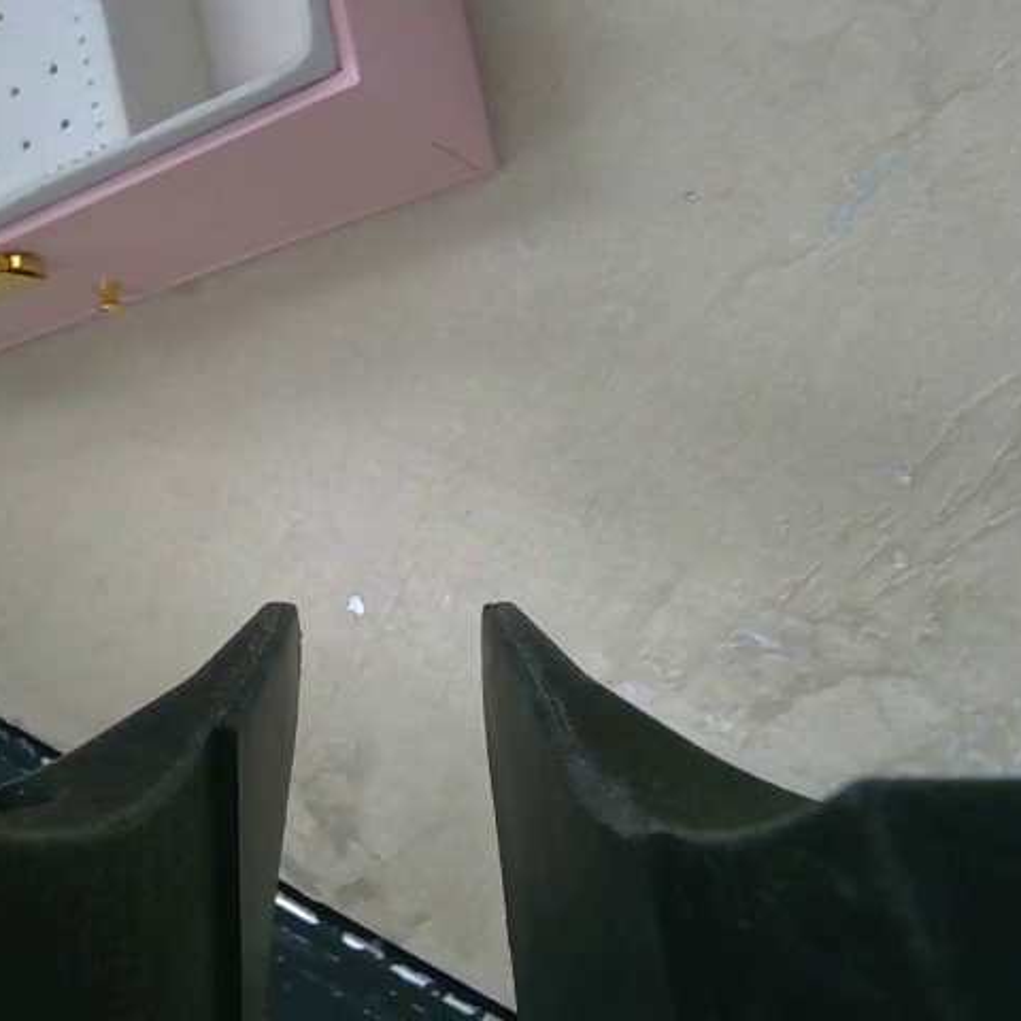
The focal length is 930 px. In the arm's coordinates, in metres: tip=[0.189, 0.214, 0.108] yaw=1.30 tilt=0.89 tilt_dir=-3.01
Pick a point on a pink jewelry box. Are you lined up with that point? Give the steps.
Pink jewelry box: at (264, 139)
Going straight down, the gripper lands at: (559, 549)
Error right in the picture ≈ -0.039 m
Error up in the picture ≈ 0.088 m
Picture right, in the arm's axes = (cos(yaw), sin(yaw)) = (cos(1.30), sin(1.30)) = (0.267, 0.964)
Picture up, in the arm's axes = (-sin(yaw), cos(yaw)) = (-0.964, 0.267)
Move = error right · picture right + error up · picture up = -0.039 · (0.267, 0.964) + 0.088 · (-0.964, 0.267) = (-0.095, -0.014) m
New position = tip + move = (0.189, 0.214) + (-0.095, -0.014) = (0.094, 0.200) m
Distance to move = √((-0.095)² + (-0.014)²) = 0.096 m
Lined up (within 0.02 m)? 0.096 ≥ 0.02, so no
